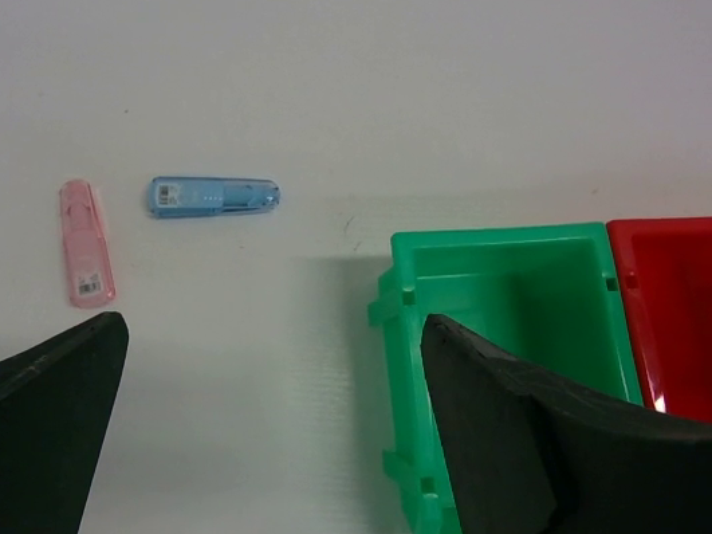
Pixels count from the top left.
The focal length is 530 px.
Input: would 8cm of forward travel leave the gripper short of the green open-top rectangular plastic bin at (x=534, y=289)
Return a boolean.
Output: True
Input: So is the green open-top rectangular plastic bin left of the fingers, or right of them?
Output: Right
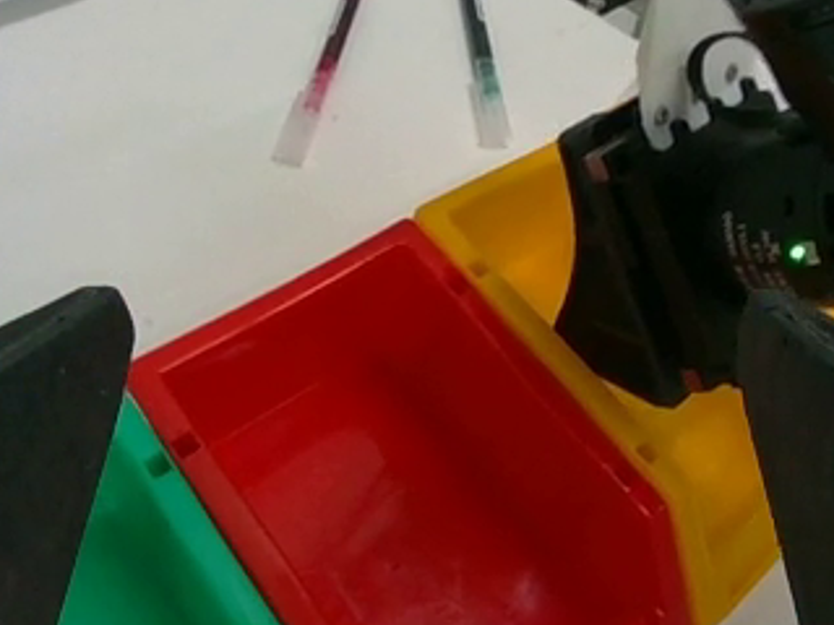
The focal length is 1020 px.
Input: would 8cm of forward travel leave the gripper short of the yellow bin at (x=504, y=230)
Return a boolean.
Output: True
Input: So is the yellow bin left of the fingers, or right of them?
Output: Right
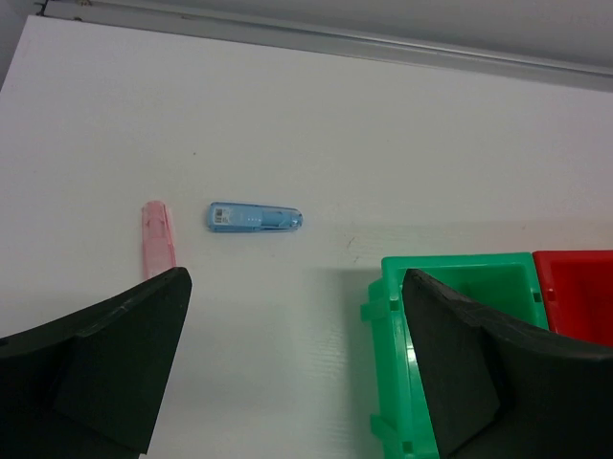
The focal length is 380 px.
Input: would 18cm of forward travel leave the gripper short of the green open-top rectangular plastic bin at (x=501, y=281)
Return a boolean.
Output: False
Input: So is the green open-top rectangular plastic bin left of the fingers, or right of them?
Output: Right
